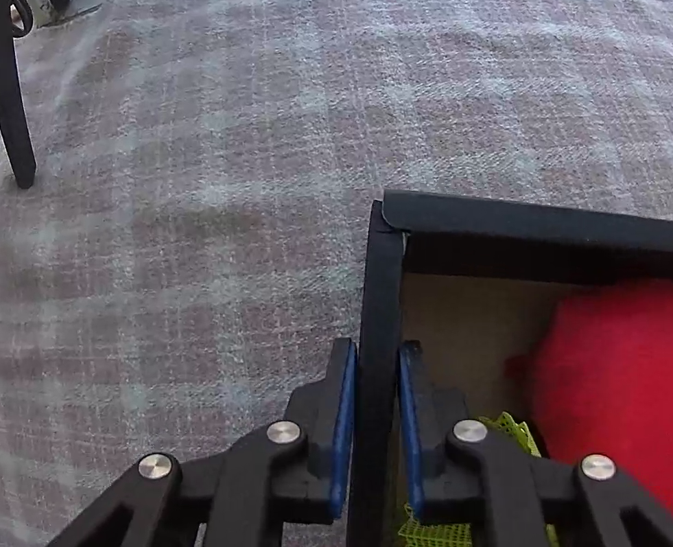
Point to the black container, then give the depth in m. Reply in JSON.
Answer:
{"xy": [615, 233], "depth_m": 0.108}

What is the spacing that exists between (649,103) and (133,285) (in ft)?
0.91

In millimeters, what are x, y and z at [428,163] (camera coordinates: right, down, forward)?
(39, -47, 172)

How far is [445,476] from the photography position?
0.238 feet

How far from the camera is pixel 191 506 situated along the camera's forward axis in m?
0.07

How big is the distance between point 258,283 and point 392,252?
7.0cm

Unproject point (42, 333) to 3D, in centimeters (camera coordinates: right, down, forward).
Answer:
(-14.4, 3.2, 16.9)

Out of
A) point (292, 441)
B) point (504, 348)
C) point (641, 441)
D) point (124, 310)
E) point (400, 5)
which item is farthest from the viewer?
point (400, 5)

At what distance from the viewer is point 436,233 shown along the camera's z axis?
0.12 meters

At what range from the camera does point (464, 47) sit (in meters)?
0.18

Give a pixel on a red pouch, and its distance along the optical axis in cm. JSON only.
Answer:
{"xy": [650, 401], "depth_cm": 10.4}

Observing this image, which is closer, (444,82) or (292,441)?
(292,441)

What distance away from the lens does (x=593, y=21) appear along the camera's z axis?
184mm

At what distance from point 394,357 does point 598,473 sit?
0.06 meters

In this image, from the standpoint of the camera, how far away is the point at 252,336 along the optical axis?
0.535ft

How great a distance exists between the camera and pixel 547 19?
0.608 feet

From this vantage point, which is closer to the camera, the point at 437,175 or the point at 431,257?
the point at 431,257

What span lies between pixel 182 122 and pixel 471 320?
0.515 ft

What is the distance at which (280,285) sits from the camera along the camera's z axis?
16.6 centimetres
